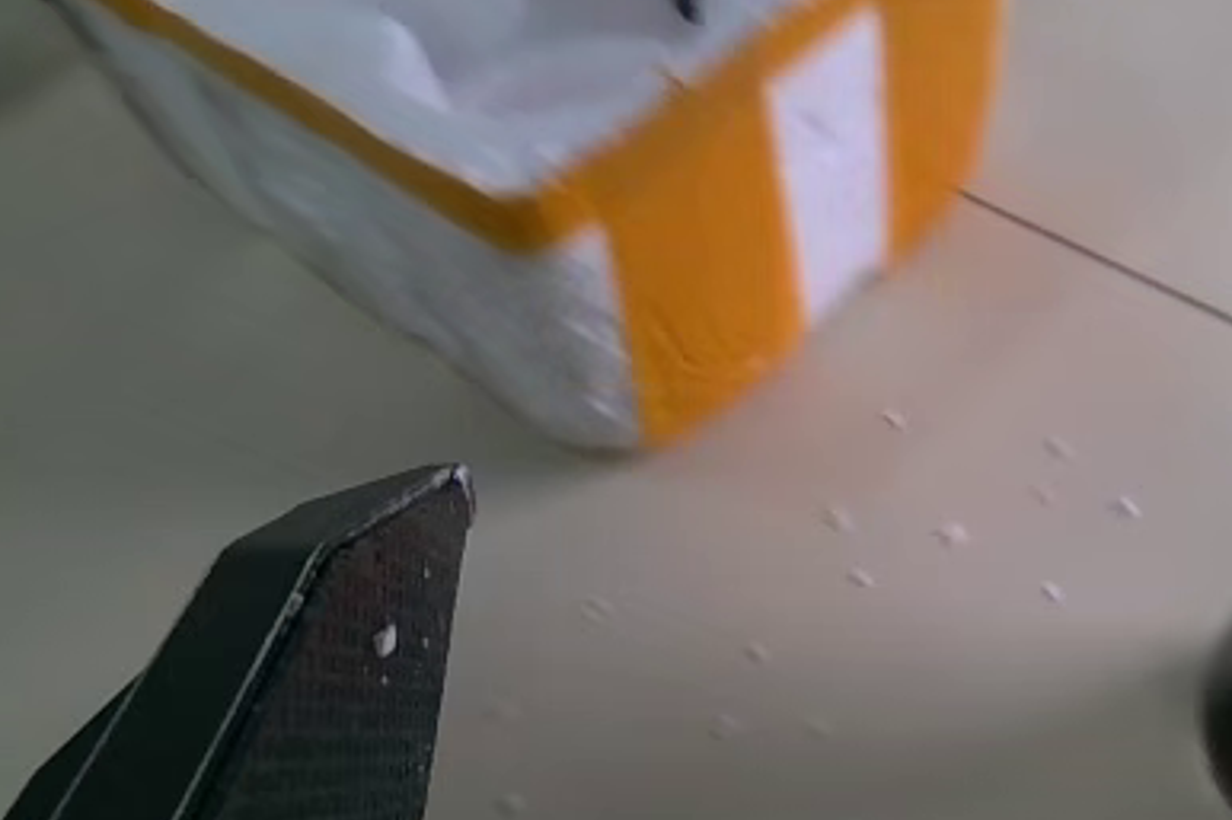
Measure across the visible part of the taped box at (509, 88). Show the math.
Actual size ≈ 24.2 cm
Edges: (84, 37), (977, 145)
Size in the image = √((977 − 84)² + (145 − 37)²) = 900 px
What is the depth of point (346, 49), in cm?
26.4
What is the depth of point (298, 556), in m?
0.076
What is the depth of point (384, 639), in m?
0.081
